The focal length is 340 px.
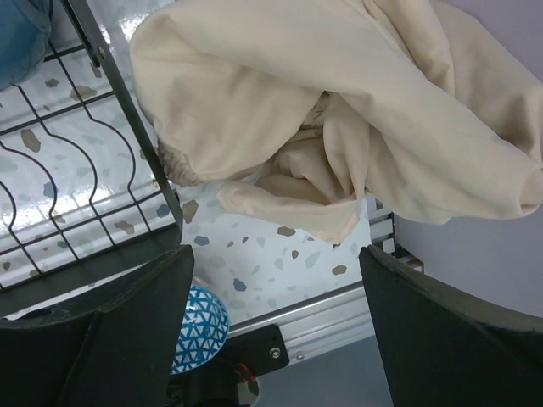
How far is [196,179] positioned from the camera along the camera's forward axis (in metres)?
0.283

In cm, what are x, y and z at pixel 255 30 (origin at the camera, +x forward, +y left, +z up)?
(19.0, 1.3, 10.3)

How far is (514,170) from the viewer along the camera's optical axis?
7.68 inches

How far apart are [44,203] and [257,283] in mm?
231

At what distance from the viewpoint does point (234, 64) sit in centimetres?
23.1

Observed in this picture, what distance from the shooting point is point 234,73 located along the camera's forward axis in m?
0.235

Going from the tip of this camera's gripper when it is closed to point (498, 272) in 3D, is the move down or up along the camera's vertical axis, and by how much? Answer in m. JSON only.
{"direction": "down", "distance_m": 0.040}

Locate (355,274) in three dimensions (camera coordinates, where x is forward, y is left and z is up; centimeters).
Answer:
(42.2, -9.7, -8.3)

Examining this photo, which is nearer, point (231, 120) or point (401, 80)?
point (401, 80)

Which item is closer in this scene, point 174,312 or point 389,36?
point 174,312

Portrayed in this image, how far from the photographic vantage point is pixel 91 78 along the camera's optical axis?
0.274m

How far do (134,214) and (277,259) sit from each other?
162 millimetres

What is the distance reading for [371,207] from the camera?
0.410m

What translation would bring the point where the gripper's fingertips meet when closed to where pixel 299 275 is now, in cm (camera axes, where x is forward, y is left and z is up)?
(25.4, -2.8, -6.3)

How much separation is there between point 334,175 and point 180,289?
165 millimetres

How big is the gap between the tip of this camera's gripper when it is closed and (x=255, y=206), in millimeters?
101

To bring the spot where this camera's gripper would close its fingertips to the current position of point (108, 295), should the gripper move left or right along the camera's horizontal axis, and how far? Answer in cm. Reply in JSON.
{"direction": "left", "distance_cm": 4.3}

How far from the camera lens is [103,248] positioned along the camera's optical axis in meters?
0.332

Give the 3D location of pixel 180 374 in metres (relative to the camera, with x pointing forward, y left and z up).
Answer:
(0.400, 0.118, -0.200)

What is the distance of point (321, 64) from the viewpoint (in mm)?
187

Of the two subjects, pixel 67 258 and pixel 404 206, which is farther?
pixel 67 258

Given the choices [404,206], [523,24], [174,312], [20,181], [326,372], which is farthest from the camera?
[326,372]

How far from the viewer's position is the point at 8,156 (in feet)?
0.930

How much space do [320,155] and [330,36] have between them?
0.315 feet

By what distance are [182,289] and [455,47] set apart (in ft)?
0.798

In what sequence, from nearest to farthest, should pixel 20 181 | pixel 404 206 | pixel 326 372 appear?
pixel 404 206, pixel 20 181, pixel 326 372

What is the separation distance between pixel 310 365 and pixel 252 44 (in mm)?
419
